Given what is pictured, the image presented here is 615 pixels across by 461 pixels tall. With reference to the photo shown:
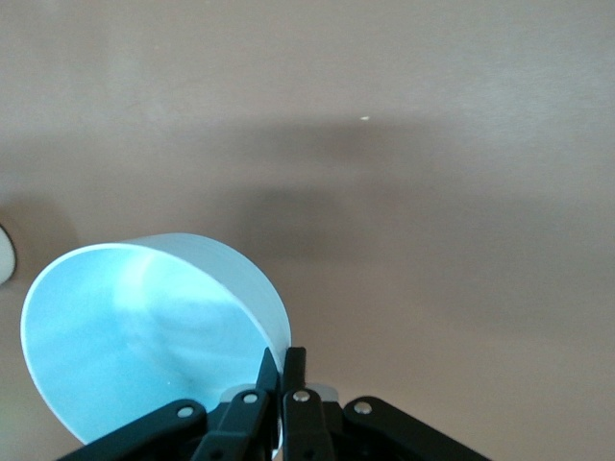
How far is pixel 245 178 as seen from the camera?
361 millimetres

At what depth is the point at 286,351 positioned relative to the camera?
15.3cm

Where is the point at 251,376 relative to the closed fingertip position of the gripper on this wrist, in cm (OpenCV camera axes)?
(-2.1, 1.9, 3.6)

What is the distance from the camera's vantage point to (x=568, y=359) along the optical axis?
313mm

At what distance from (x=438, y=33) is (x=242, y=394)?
28.7 cm

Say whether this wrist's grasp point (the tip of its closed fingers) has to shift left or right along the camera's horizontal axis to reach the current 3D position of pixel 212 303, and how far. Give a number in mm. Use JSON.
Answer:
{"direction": "left", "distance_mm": 40}

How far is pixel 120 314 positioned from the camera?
0.197m

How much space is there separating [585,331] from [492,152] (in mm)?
168

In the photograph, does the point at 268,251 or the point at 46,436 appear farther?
the point at 46,436

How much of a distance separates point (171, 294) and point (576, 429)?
0.365 metres

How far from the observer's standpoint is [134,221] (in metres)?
0.418

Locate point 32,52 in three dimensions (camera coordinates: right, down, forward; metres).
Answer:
(-0.300, -0.195, 0.399)

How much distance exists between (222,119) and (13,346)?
19.26 inches

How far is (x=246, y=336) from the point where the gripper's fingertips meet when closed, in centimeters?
3.9

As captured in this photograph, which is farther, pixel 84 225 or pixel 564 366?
pixel 84 225

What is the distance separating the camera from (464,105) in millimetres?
288

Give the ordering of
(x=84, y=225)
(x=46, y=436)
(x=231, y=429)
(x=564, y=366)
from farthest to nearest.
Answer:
(x=46, y=436) → (x=84, y=225) → (x=564, y=366) → (x=231, y=429)

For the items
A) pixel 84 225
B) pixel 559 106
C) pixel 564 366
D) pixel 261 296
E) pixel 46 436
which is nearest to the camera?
pixel 261 296

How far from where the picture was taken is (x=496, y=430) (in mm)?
352

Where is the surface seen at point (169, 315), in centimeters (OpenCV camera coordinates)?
(-7.6, 4.5, 20.2)

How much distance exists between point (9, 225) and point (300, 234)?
1.320ft

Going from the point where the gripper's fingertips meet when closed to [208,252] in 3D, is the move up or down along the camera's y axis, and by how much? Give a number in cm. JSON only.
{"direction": "up", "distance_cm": 5.1}

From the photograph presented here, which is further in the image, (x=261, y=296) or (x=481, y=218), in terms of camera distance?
(x=481, y=218)

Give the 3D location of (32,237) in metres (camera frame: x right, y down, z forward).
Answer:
(-0.359, 0.007, 0.475)

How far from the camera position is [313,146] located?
1.092 ft

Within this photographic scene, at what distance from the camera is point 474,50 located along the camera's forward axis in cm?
27.6

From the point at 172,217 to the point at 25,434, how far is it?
501 mm
